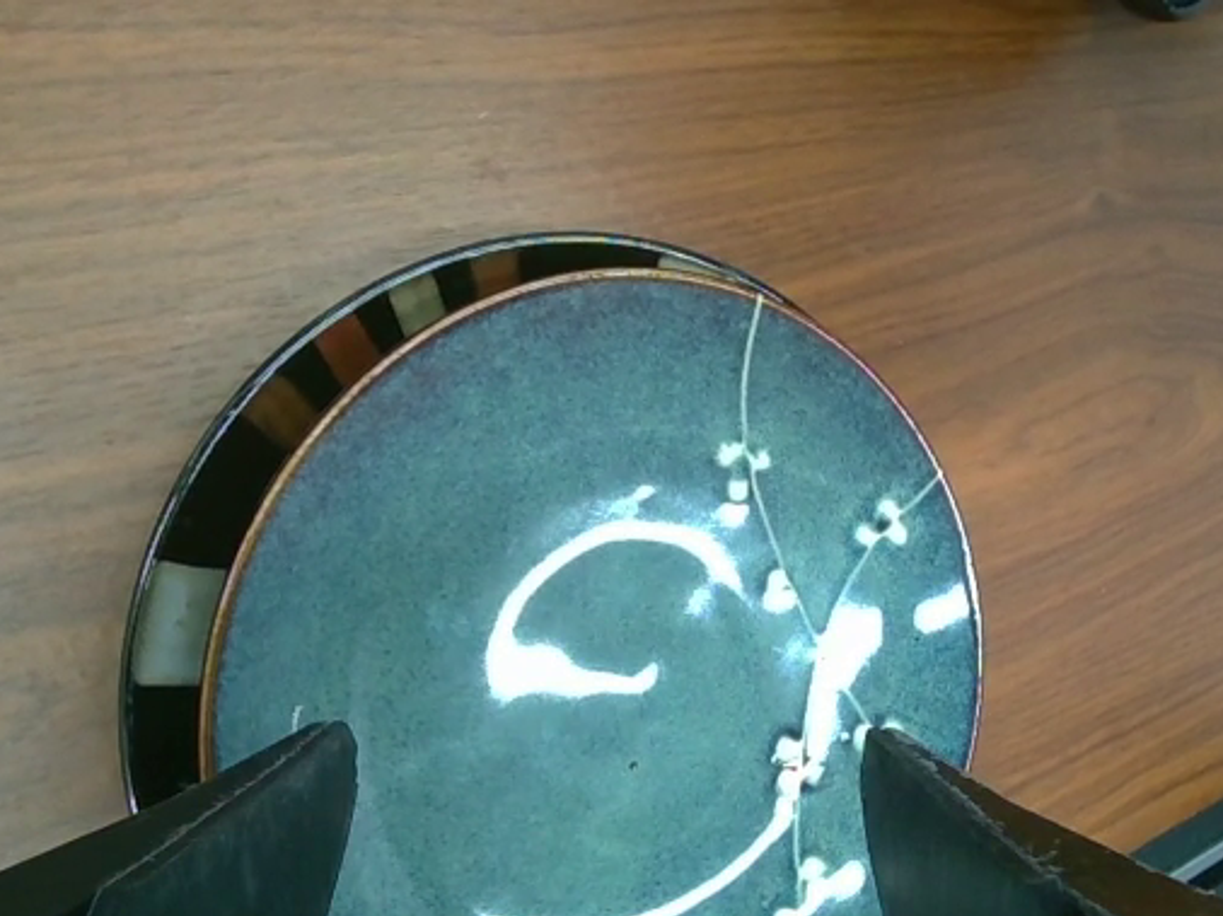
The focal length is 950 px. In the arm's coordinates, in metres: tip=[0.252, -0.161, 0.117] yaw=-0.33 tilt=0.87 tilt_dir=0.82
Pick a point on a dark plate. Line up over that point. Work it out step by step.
Dark plate: pixel (607, 561)
Where the gripper would land: (462, 665)
Gap right in the picture ≈ 0.039 m
Gap up in the picture ≈ 0.024 m
Picture right, in the arm's axes = (cos(yaw), sin(yaw)) = (cos(-0.33), sin(-0.33)) = (0.946, -0.324)
Picture up, in the arm's axes = (-sin(yaw), cos(yaw)) = (0.324, 0.946)
Move = gap right × picture right + gap up × picture up = 0.039 × (0.946, -0.324) + 0.024 × (0.324, 0.946) = (0.045, 0.010) m
Target = tip + move = (0.252, -0.161) + (0.045, 0.010) = (0.297, -0.151) m
Distance to move = √(0.045² + 0.010²) = 0.046 m
Lined up already (within 0.02 m)? 0.046 ≥ 0.02, so no
